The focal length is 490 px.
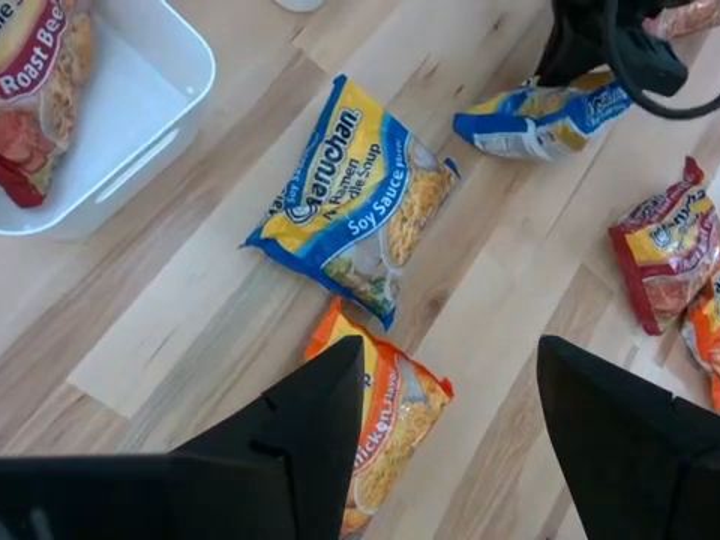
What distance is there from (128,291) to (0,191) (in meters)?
0.085

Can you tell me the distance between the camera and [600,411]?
0.074 m

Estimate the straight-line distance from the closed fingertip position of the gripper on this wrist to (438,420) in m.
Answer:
0.277

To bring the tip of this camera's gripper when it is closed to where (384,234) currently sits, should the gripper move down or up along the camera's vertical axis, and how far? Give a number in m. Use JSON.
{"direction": "up", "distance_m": 0.044}

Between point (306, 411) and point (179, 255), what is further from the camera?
point (179, 255)

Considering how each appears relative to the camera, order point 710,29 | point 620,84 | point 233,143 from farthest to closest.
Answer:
point 710,29 → point 233,143 → point 620,84

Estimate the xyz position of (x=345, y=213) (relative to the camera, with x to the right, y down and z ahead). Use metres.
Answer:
(-0.008, -0.037, 0.321)

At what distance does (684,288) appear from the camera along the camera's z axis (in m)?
0.404

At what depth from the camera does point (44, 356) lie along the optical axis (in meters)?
0.299

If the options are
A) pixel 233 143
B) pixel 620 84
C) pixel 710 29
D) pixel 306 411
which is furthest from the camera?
pixel 710 29

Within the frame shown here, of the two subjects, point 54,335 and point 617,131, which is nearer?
point 54,335

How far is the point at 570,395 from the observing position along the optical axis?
84 mm

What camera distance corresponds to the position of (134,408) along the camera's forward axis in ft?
1.013

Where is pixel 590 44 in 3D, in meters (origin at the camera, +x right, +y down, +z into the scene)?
(0.165, -0.162, 0.333)

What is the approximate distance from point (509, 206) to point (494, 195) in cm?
1.6

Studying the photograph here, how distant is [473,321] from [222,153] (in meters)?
0.224

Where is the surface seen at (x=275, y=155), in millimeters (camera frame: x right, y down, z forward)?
(-59, -81, 352)

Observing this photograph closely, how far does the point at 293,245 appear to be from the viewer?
1.053ft

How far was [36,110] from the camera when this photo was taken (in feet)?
0.900

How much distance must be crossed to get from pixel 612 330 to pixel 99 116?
433 mm

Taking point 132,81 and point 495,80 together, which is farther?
point 495,80

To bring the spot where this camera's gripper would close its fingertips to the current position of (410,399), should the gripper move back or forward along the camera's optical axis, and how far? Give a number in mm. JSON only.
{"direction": "forward", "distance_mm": 215}

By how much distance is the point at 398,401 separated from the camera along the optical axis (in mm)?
318

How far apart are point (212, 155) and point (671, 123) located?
449 millimetres

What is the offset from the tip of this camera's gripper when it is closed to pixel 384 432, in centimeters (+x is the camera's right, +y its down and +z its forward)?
(-0.4, 8.4, 20.1)

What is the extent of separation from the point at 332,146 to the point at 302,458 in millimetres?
283

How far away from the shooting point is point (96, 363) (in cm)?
30.6
